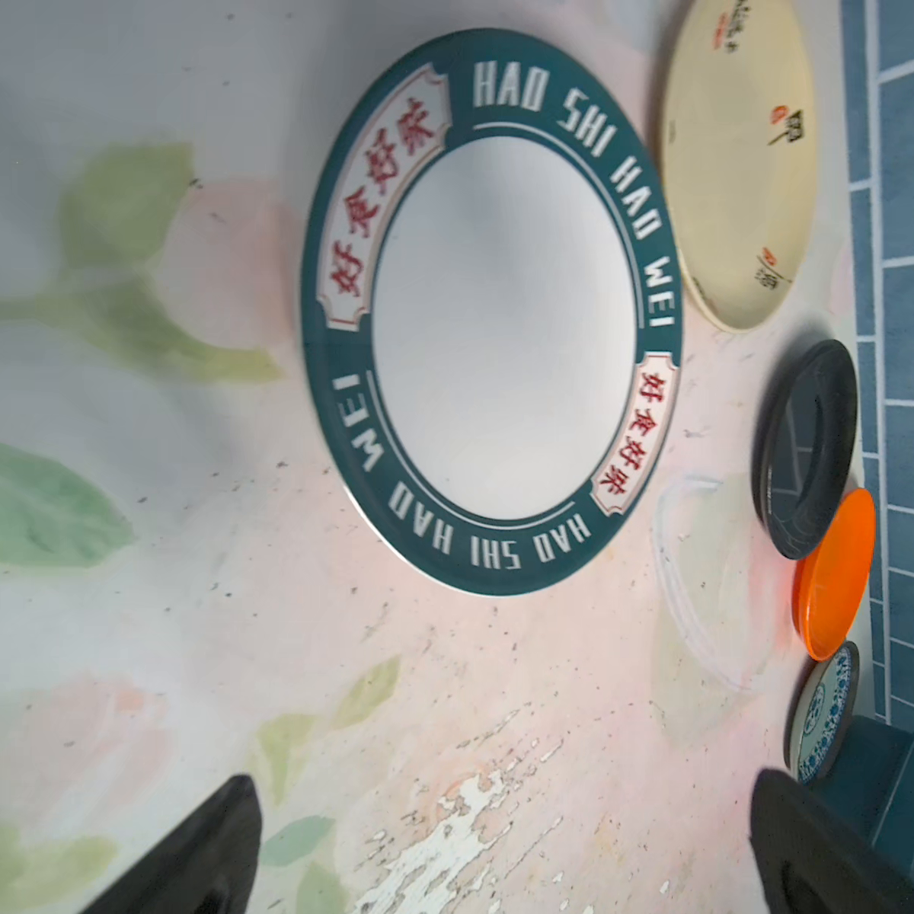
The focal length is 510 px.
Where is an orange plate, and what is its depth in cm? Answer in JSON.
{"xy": [835, 569], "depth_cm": 48.4}
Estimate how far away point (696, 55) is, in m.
0.241
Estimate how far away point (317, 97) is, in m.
0.145
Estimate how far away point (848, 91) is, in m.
0.367
